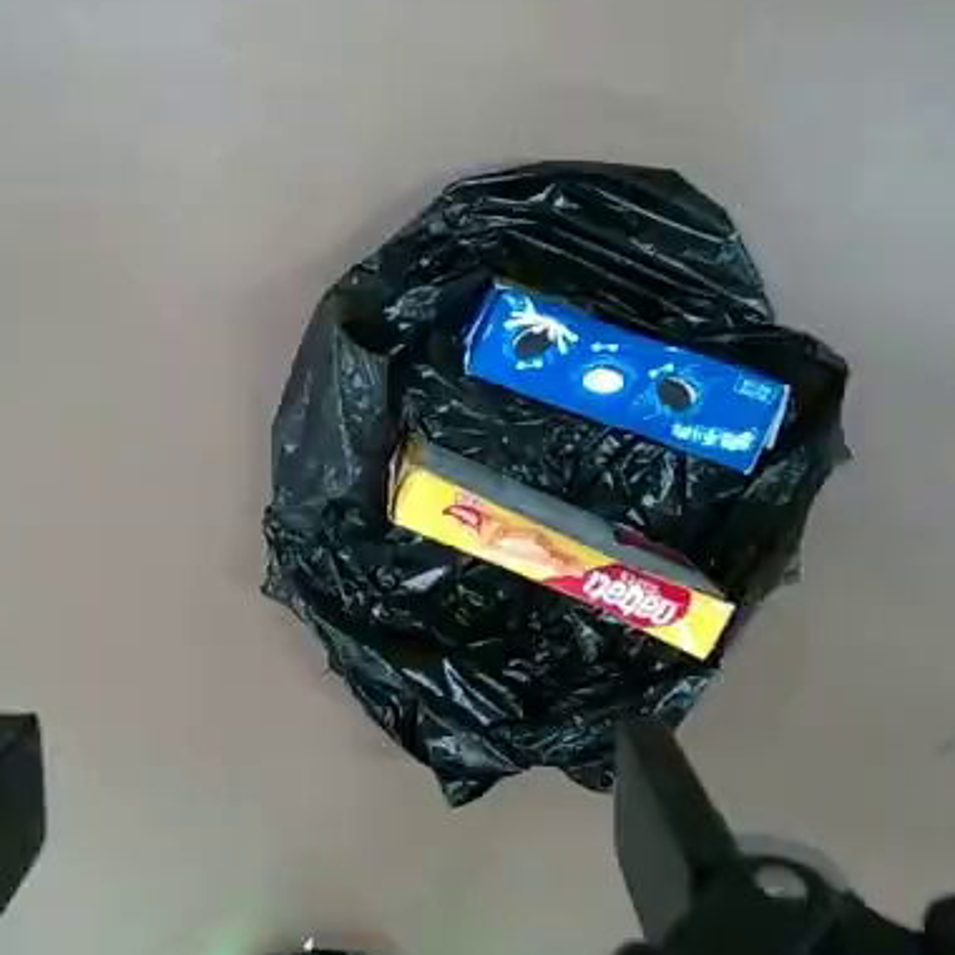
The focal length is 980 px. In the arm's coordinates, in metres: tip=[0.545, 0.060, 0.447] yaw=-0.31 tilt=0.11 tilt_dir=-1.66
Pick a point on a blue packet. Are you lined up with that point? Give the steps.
Blue packet: pixel (714, 410)
Going straight down, the gripper lands at: (365, 348)
Gap right in the image ≈ 0.194 m
Gap up in the image ≈ -0.038 m
Image right, in the arm's axes = (cos(yaw), sin(yaw)) = (cos(-0.31), sin(-0.31)) = (0.952, -0.305)
Image up, in the arm's axes = (-sin(yaw), cos(yaw)) = (0.305, 0.952)
Move = gap right × image right + gap up × image up = 0.194 × (0.952, -0.305) + (-0.038) × (0.305, 0.952) = (0.173, -0.095) m
New position = tip + move = (0.545, 0.060) + (0.173, -0.095) = (0.718, -0.035) m
Distance to move = √(0.173² + (-0.095)²) = 0.197 m
Lined up (within 0.02 m)? 0.197 ≥ 0.02, so no
